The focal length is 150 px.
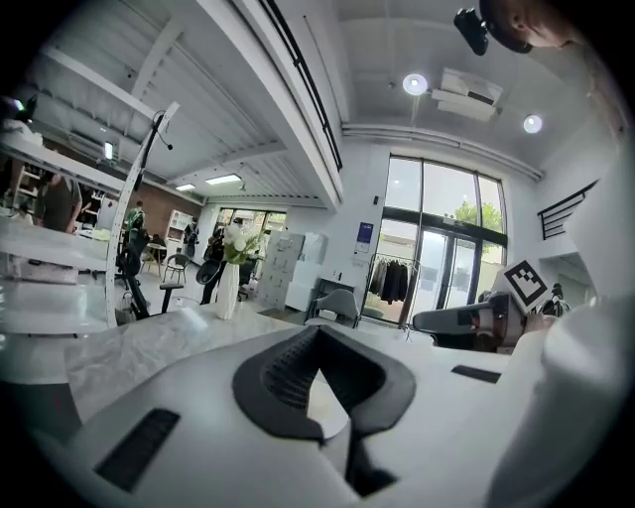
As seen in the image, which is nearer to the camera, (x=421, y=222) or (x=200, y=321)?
(x=200, y=321)

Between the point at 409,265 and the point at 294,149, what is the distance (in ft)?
10.356

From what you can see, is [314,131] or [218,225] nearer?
[314,131]

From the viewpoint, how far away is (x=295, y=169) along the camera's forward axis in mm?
2573

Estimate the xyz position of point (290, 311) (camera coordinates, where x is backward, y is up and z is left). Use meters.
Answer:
(-3.165, -1.241, 0.602)

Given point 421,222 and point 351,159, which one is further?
point 351,159

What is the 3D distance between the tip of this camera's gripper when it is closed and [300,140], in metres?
2.009

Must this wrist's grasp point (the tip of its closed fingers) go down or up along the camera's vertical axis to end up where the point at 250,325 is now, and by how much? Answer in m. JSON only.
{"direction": "down", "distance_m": 0.213}

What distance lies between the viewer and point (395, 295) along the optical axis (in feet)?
8.561

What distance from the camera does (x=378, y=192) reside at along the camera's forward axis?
3.286 meters

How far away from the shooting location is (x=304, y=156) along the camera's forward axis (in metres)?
1.788

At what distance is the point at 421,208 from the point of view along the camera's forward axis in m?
3.121

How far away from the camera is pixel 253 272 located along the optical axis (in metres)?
3.978

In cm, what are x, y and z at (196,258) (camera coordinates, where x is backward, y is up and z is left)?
(-448.1, -13.1, 425.4)

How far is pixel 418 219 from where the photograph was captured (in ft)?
10.249

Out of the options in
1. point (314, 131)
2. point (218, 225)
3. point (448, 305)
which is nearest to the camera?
point (314, 131)

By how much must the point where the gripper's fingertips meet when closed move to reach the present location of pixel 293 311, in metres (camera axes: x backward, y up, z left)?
(-3.040, -1.180, 0.542)

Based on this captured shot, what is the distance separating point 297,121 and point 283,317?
10.150 feet

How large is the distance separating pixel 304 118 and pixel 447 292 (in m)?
4.199

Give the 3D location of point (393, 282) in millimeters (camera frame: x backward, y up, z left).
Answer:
(-2654, -523, -1436)

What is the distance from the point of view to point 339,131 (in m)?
3.352

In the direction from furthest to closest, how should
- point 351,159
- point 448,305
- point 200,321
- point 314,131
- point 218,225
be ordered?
point 218,225, point 351,159, point 448,305, point 314,131, point 200,321

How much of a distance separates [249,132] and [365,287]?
3465 millimetres

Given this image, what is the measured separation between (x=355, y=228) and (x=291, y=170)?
6.055 feet

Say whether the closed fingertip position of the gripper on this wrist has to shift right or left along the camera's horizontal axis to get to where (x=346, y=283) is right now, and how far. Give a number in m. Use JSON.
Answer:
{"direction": "right", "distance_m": 0.622}

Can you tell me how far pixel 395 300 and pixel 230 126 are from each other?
13.077 feet

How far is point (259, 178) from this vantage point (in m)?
3.117
